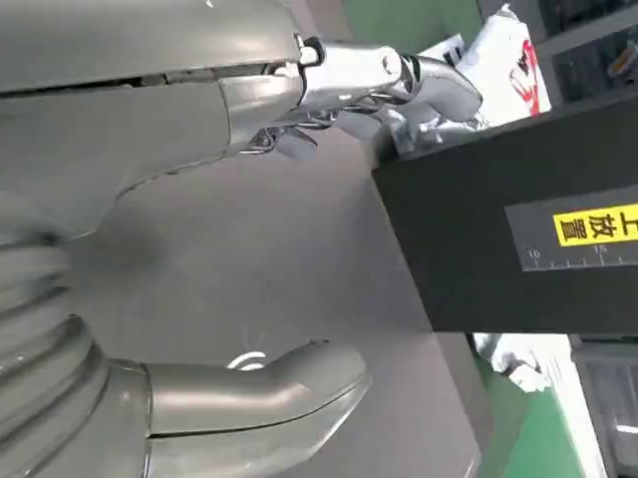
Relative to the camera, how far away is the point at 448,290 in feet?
1.04

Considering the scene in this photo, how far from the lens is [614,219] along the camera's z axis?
0.731ft

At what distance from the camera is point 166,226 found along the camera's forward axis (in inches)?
7.83

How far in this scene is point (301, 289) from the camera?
257mm

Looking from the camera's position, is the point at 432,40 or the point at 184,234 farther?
the point at 432,40

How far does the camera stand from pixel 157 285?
192mm

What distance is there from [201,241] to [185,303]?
0.03 meters

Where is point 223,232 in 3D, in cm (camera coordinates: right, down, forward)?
(-4.7, -0.3, 22.1)

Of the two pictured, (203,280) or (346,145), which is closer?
(203,280)

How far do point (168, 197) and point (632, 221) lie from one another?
24.0 cm

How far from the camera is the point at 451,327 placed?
1.081 feet

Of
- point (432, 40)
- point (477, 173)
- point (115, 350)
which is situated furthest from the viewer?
point (432, 40)

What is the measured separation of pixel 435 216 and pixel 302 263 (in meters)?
0.11

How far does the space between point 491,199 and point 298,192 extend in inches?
4.88

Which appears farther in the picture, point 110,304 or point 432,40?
point 432,40

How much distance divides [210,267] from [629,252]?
0.747 feet

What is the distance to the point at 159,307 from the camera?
192 millimetres

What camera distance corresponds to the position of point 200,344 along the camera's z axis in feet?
0.67

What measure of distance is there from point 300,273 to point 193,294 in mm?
70

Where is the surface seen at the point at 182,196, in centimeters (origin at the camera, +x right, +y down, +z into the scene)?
(-6.3, -2.0, 20.6)

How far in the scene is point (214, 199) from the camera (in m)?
0.22

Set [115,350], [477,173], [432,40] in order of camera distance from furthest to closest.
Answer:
[432,40] → [477,173] → [115,350]

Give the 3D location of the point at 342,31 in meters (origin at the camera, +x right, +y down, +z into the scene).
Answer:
(0.017, -0.151, 0.310)
